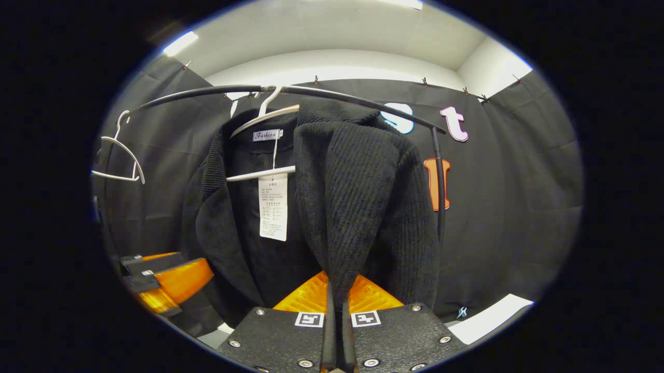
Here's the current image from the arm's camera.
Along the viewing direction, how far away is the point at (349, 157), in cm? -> 11.6 cm
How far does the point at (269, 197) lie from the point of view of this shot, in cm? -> 21.4 cm
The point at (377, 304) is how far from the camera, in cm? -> 7.3 cm
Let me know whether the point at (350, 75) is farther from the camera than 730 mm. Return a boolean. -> True
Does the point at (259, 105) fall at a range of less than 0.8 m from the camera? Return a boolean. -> False
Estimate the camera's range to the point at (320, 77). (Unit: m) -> 1.025 m
